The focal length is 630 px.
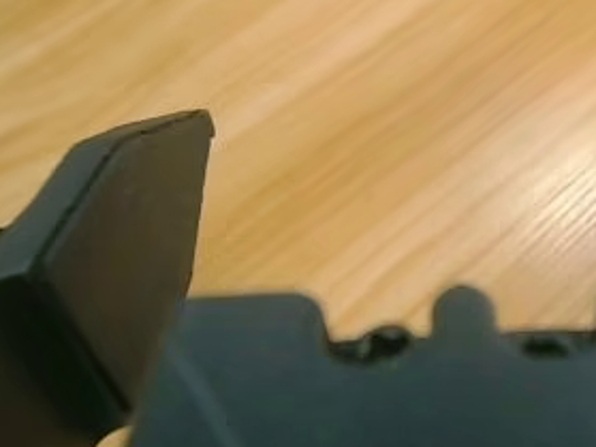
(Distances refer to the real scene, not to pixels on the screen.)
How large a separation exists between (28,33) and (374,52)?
0.534 feet

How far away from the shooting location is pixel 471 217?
0.975 ft

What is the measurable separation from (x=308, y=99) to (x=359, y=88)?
2.6cm

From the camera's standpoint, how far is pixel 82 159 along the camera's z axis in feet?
0.323

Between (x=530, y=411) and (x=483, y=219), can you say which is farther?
(x=483, y=219)

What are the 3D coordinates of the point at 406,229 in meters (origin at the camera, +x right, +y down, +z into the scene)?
(0.051, 0.003, 0.299)

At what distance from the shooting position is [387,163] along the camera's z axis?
30.5cm

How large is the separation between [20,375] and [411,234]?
229mm

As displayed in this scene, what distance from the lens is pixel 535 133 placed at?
0.985 ft

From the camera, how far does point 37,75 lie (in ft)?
1.067

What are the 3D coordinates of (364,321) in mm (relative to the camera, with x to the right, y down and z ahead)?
(30, 45, 295)

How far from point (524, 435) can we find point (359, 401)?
0.013m

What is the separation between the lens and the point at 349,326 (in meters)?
0.296

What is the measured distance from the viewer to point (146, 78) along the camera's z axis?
32.1 centimetres

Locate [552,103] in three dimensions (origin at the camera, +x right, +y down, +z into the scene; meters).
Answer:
(0.127, -0.060, 0.302)

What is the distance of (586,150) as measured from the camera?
297mm

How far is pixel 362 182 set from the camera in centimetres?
30.4

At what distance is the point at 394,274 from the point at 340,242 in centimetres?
2.9

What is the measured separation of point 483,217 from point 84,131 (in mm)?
190

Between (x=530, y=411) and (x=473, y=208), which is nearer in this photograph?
(x=530, y=411)
